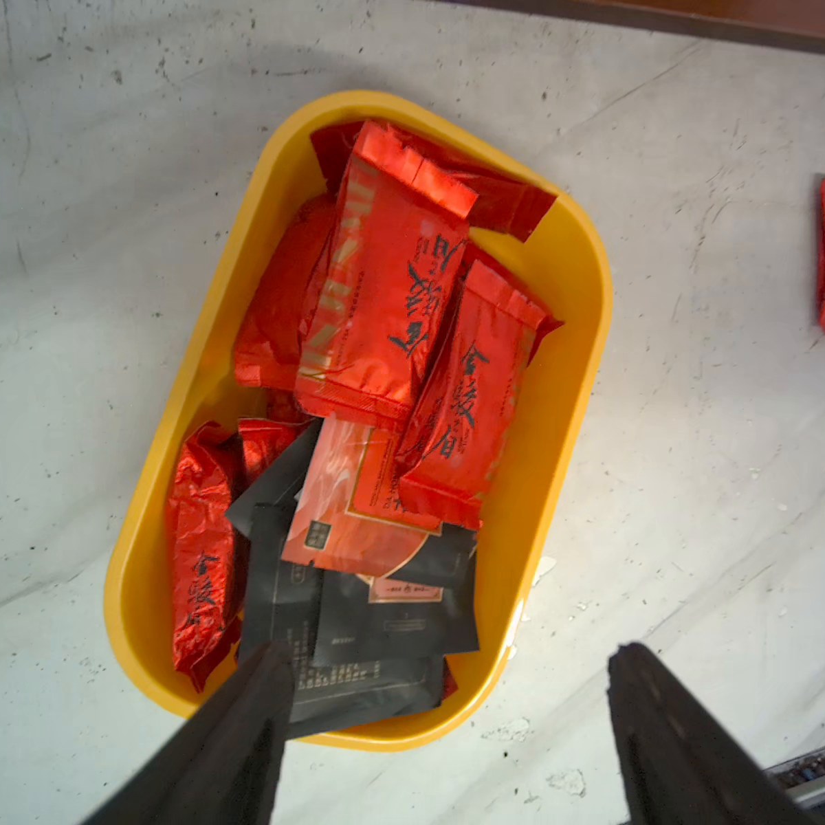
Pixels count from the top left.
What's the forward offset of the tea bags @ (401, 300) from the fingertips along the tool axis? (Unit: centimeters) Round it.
12 cm
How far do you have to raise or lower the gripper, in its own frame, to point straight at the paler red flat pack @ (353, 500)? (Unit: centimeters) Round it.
down: 3 cm
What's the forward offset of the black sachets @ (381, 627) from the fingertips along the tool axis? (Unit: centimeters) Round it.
7 cm
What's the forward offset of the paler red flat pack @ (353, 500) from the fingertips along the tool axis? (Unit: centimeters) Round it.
9 cm
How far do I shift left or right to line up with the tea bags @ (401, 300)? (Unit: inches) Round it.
left: 1 in
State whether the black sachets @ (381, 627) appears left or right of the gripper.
left
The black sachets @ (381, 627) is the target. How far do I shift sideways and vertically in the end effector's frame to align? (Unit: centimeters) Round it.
left: 3 cm, down: 8 cm
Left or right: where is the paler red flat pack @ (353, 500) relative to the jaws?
left
